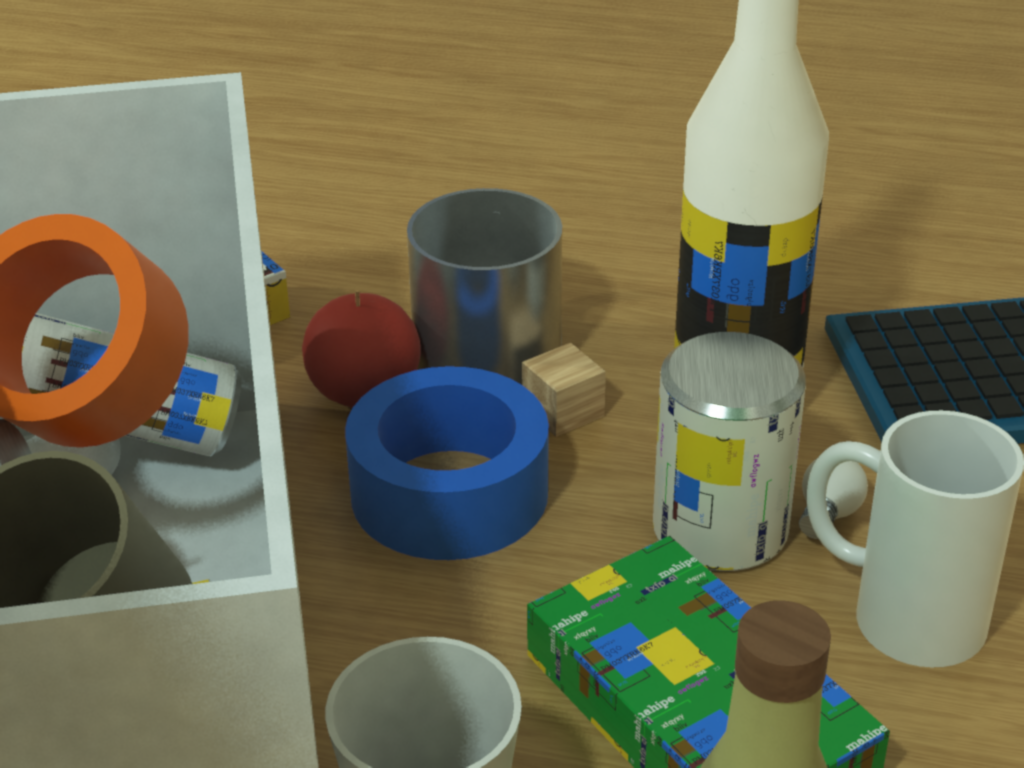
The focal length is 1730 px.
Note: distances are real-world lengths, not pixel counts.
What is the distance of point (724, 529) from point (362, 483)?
0.639 ft

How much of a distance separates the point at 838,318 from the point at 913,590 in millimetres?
286

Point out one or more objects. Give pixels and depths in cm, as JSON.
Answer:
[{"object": "can", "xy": [728, 448], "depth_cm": 86.9}, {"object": "block", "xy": [566, 387], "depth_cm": 100.0}]

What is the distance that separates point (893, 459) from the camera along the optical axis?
856mm

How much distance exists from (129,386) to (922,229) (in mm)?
619

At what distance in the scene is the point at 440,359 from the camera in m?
1.033

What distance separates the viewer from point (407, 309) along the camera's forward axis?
1.126 metres

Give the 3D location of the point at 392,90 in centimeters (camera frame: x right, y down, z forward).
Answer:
(-9.5, -23.3, 137.4)

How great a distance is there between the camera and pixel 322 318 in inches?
39.94

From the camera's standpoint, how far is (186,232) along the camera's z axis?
3.141 ft

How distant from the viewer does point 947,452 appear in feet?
2.837

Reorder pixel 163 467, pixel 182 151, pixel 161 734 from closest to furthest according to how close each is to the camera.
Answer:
pixel 161 734
pixel 182 151
pixel 163 467

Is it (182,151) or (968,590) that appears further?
(182,151)

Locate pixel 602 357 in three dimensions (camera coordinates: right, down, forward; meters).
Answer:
(0.057, -0.017, 1.082)

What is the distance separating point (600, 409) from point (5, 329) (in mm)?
353

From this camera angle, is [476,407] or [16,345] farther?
[476,407]

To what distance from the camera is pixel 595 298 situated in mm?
1134

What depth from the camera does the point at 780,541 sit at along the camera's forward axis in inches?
36.43
